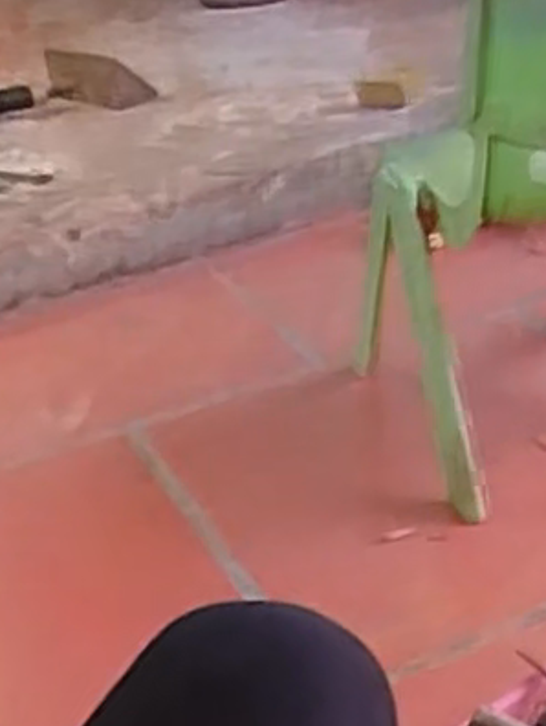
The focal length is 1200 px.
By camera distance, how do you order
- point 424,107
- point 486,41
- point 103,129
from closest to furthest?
point 486,41 < point 424,107 < point 103,129

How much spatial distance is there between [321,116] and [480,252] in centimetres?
61.7

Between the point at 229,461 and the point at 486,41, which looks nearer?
the point at 486,41

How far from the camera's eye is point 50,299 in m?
1.671

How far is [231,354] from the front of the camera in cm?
149.6

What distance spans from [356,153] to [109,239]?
0.396m

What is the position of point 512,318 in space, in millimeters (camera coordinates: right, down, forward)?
(301, -56, 1513)

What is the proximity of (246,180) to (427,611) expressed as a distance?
914 mm

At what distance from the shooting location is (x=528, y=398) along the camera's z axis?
1.341 meters

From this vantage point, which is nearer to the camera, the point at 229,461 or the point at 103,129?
the point at 229,461

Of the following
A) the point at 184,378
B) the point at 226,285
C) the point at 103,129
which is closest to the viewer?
the point at 184,378

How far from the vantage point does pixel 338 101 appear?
2259 mm

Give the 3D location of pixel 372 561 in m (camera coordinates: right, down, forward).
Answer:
(0.093, 0.186, 1.111)

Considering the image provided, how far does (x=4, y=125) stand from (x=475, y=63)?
1375 mm

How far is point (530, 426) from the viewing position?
1295mm

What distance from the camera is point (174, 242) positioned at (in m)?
1.743

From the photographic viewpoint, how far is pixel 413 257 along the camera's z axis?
4.018ft

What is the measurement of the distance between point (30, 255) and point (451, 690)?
0.909m

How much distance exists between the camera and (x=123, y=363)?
1.496 metres

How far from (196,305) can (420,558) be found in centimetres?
62.5

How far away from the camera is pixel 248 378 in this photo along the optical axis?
1445 millimetres

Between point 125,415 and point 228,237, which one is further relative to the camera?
point 228,237

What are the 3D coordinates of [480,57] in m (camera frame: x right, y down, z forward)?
(0.174, -0.252, 1.030)
